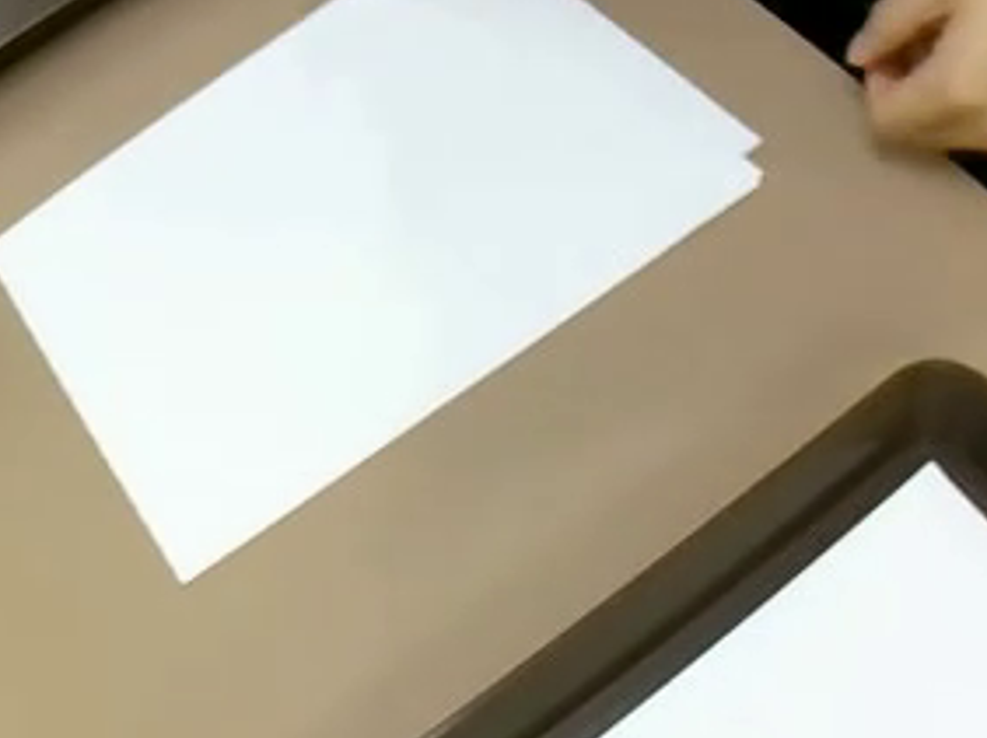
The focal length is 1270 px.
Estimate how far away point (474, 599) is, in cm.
46.9
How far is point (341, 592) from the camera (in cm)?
48.0
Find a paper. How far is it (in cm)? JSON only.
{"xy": [400, 194], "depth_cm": 55.2}
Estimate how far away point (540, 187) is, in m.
0.539
